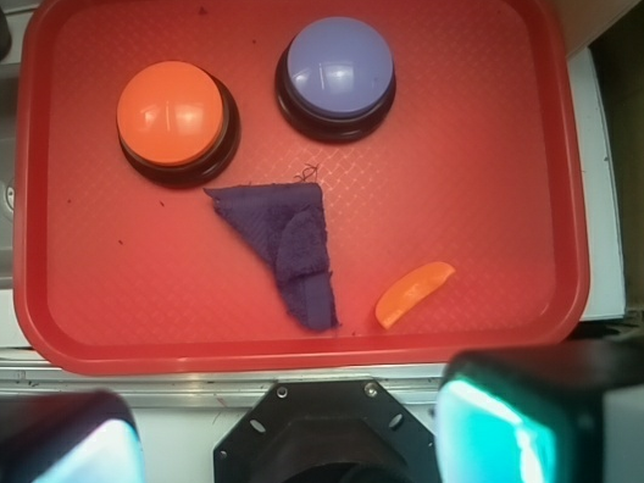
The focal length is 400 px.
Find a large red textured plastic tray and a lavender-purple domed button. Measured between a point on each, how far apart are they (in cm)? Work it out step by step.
Large red textured plastic tray: pixel (135, 283), depth ≈ 27.8 cm
Lavender-purple domed button: pixel (337, 71), depth ≈ 25.5 cm
Offset across the image ≈ 19.4 cm
Depth offset = 27.8 - 25.5 = 2.3 cm
Total distance = sqrt(offset across the image^2 + depth offset^2) = sqrt(19.4^2 + 2.3^2) = 19.5 cm
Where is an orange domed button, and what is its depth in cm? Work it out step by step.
Location: (171, 107)
Opposite edges: (117, 114), (223, 114)
Span in the image = 223 - 117 = 106 px
Real span ≈ 6.7 cm
Depth = focal length * real span / span in the image = 400 * 6.7 / 106 = 25.3 cm
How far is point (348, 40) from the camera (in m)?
0.26
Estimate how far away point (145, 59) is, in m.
0.29
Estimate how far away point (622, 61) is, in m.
0.28
